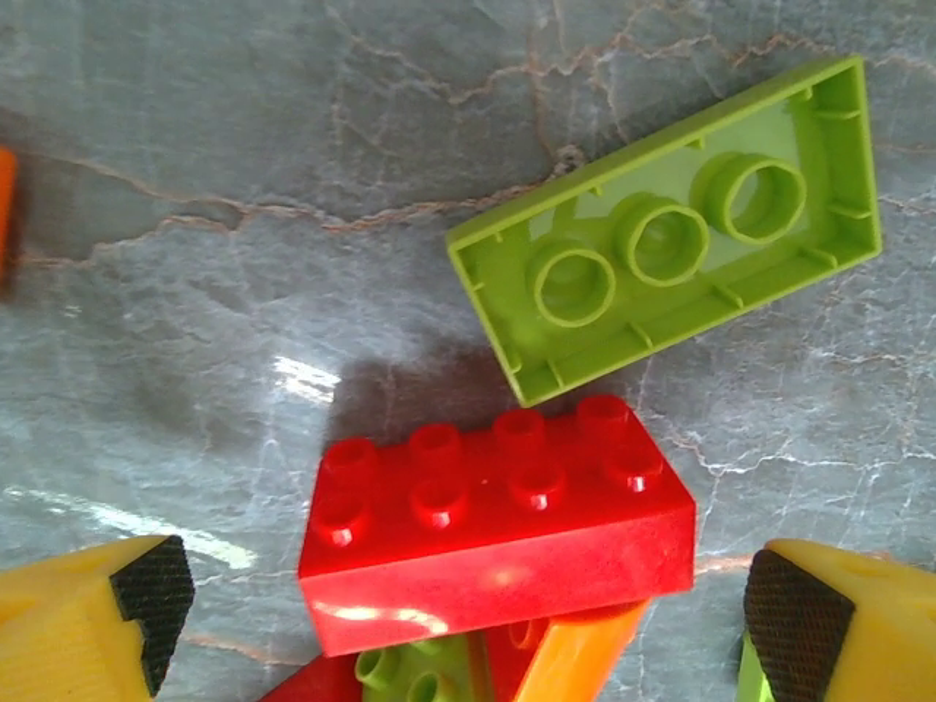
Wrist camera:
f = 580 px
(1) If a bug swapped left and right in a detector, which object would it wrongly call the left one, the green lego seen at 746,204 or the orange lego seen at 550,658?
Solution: The green lego
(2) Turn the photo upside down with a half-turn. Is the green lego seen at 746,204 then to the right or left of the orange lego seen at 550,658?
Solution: Left
